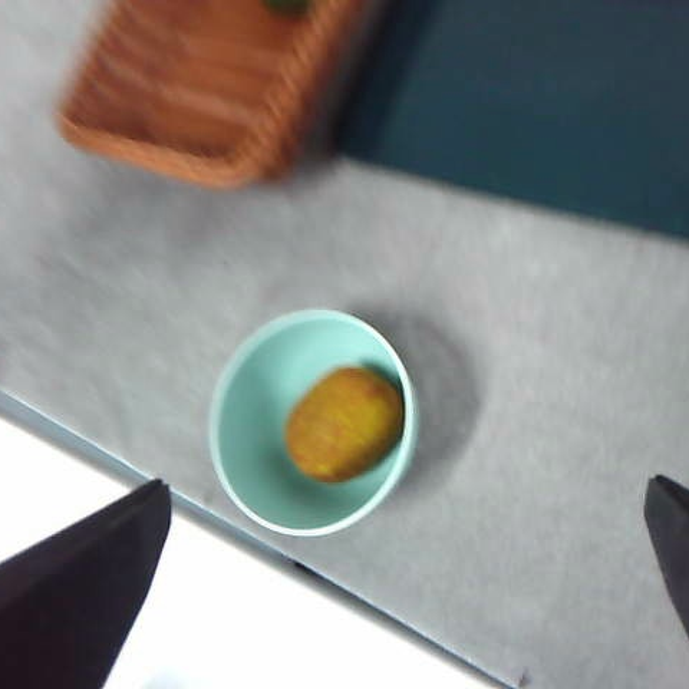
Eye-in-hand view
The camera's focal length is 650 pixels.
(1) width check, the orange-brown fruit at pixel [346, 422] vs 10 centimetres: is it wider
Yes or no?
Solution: no
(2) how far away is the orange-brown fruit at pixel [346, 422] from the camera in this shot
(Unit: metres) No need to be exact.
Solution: 0.35 metres
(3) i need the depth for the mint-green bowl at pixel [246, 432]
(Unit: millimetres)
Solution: 377 millimetres
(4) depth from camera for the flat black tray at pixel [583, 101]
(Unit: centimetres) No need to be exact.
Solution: 39 centimetres
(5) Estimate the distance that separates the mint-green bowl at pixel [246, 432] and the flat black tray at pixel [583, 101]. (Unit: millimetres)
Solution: 281 millimetres
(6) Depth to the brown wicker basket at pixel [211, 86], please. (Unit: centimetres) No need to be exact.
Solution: 49 centimetres
